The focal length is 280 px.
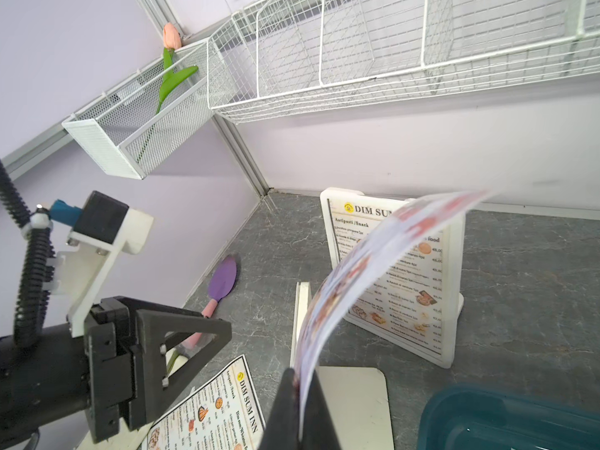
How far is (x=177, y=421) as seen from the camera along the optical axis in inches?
17.89

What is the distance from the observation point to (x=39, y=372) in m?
0.154

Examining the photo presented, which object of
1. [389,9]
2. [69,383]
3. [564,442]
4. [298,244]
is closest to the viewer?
[69,383]

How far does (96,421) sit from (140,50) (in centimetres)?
64.2

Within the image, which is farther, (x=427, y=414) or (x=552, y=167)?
(x=552, y=167)

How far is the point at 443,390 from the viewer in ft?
0.953

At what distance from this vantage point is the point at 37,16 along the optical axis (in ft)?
1.470

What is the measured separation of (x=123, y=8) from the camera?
54.2cm

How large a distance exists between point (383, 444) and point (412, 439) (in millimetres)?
34

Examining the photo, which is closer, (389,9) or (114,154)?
(389,9)

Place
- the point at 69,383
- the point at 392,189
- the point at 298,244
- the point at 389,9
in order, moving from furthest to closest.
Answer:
the point at 298,244 → the point at 392,189 → the point at 389,9 → the point at 69,383

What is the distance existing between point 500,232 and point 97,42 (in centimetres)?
77.9

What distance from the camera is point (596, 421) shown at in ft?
0.795

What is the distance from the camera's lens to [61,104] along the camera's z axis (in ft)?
1.568

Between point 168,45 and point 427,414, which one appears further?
point 168,45

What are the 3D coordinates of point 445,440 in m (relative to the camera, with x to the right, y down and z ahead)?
(0.159, 0.220, 0.305)

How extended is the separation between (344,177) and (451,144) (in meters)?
0.228

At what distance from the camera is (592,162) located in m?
0.387

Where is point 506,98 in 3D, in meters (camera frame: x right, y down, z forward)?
(0.286, -0.163, 0.392)

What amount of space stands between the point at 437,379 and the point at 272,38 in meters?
0.574

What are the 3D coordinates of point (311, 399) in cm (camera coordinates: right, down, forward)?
(0.3, 4.4, 7.6)

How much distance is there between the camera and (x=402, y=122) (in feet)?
1.607

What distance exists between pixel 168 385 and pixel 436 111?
0.485 m
